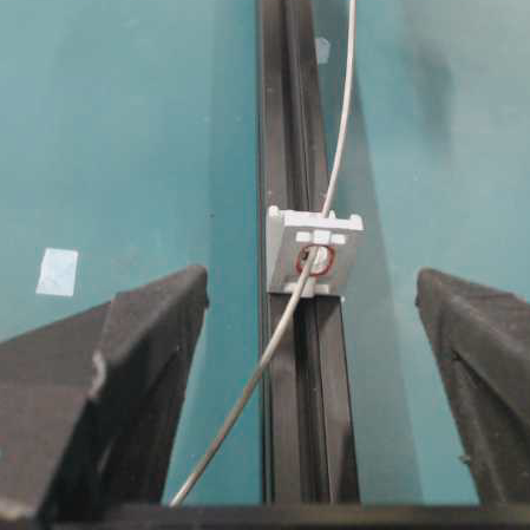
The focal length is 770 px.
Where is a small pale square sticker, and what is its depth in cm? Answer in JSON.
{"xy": [59, 261], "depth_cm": 23.8}
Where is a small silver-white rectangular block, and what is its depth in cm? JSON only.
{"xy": [293, 231], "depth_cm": 17.9}
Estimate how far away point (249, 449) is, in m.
0.21
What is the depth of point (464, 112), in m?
0.32
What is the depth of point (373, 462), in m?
0.21
